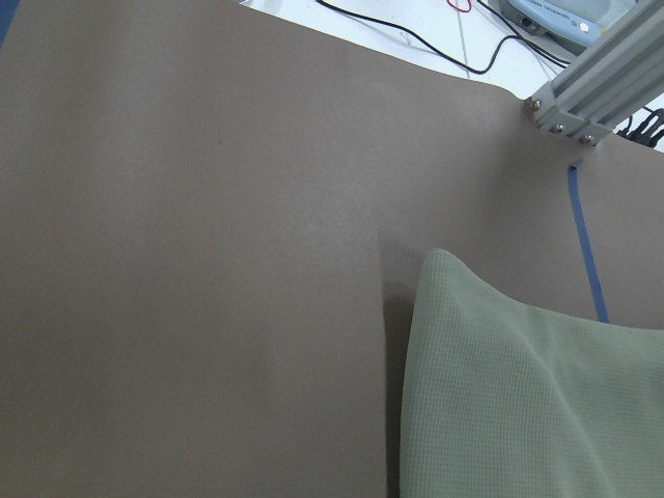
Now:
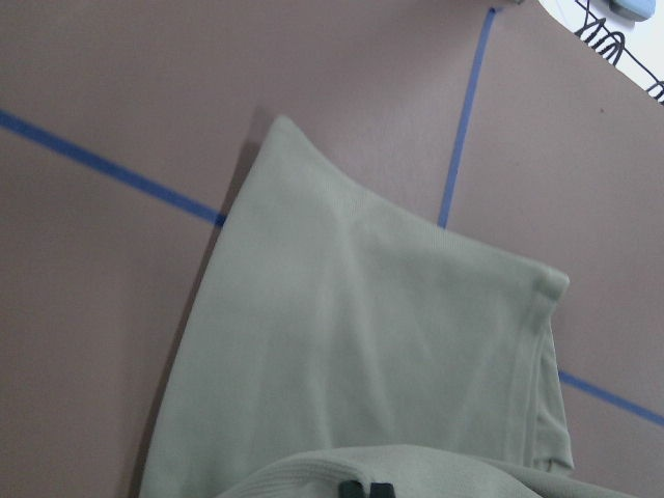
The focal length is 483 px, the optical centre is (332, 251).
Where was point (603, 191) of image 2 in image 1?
out of view
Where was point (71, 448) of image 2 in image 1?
out of view
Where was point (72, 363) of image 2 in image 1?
out of view
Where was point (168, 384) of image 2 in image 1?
out of view
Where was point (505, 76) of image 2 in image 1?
[618, 242]
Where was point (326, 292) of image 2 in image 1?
out of view
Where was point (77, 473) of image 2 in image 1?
out of view
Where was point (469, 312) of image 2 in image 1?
out of view
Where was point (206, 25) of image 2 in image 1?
[243, 399]
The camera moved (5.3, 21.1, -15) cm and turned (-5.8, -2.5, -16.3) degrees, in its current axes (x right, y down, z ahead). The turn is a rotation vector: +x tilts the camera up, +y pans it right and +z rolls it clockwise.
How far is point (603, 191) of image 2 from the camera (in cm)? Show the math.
In image 1: out of view, so can't triangulate
Depth ≈ 55.2 cm
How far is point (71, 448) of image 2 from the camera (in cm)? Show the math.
In image 1: out of view, so can't triangulate
Depth ≈ 28.4 cm
